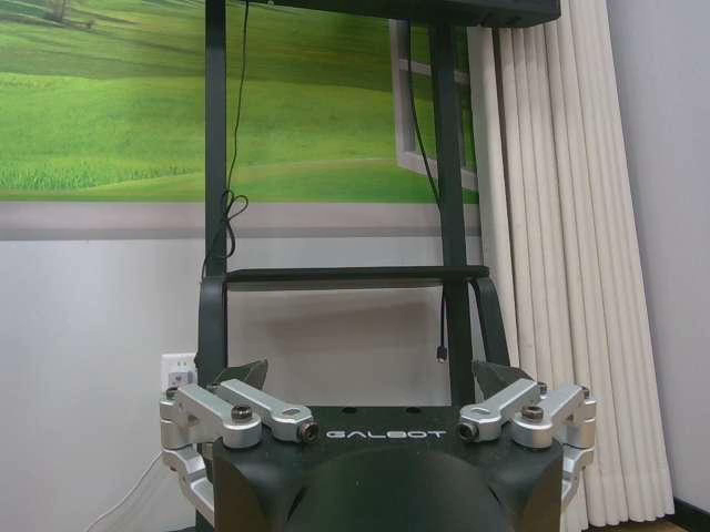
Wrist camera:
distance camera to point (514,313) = 0.958 metres
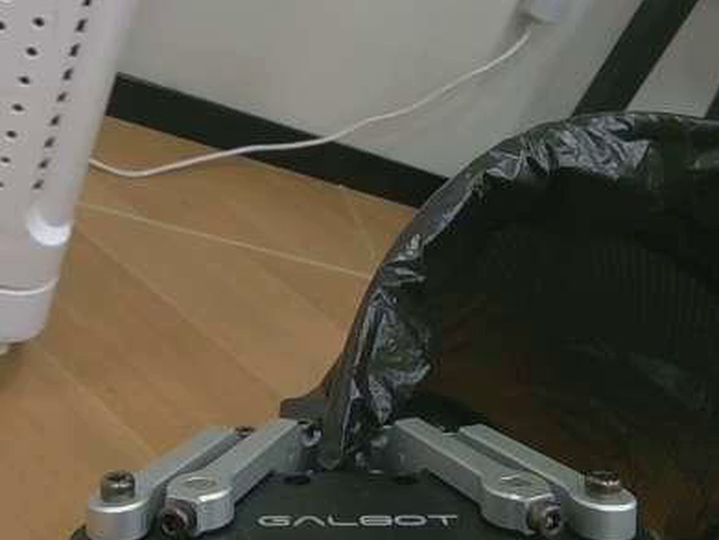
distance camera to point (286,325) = 0.706 metres
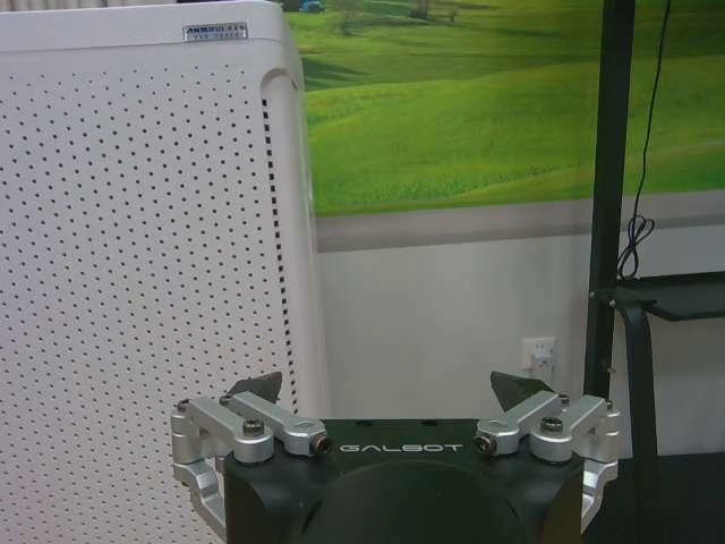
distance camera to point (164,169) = 0.510 metres
